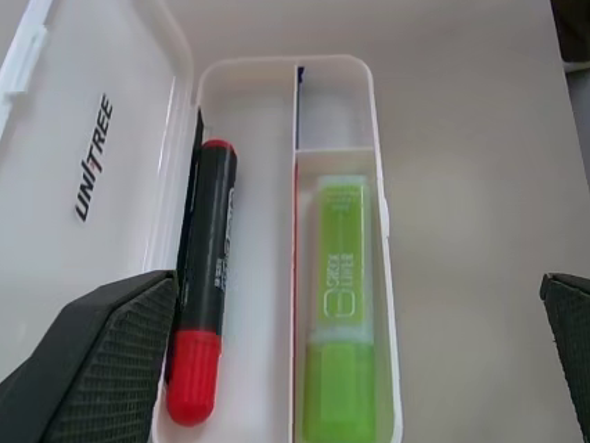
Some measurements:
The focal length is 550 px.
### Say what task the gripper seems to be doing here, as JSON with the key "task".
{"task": "reaching into an open case of stationery, perhaps to pick up or put away an item"}

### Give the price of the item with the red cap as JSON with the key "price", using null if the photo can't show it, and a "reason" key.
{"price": null, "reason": "The photo doesn't show what it cost."}

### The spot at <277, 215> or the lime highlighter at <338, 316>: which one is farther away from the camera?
The spot at <277, 215>

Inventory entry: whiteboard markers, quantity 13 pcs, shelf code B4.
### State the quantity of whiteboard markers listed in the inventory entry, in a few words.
13 pcs

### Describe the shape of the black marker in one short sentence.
It is a long, narrow cylinder.

